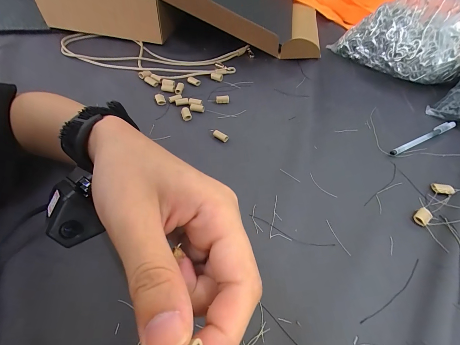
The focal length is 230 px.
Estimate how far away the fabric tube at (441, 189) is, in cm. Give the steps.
Endpoints: (430, 187), (455, 191)
Physical size ≈ 3.1 cm
Apparent size = √((455 − 430)² + (191 − 187)²) = 25 px
Distance from the camera = focal length × physical size / apparent size = 230 × 3.1 / 25 = 28.5 cm
